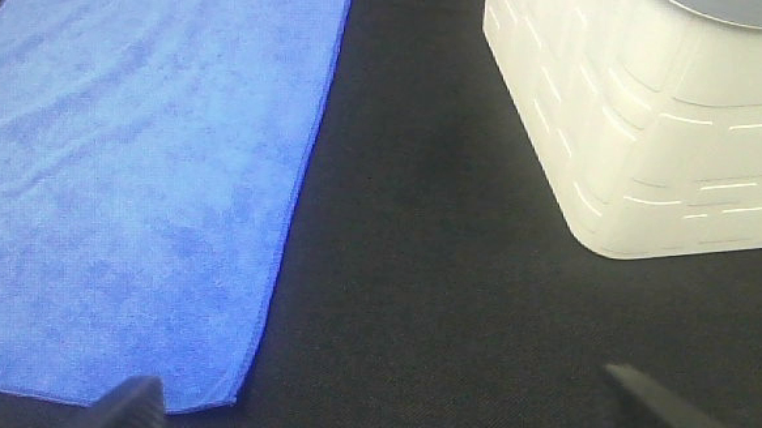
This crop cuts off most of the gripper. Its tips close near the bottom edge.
Operator: State the up/down offset of the white bin at <643, 65> from the gripper's pointing line in the gripper's own frame. Reply in plain English.
Robot: You need 0.040 metres up.
Operator: Should the end effector go left or right so it's aligned with the white bin at <643, 65>? Reply in plain English.
Robot: Right, as far as I can tell.
Operator: The white bin at <643, 65> — how far ahead of the fingertips along the approach axis? Reply in plain English.
Robot: Around 0.238 metres to go.
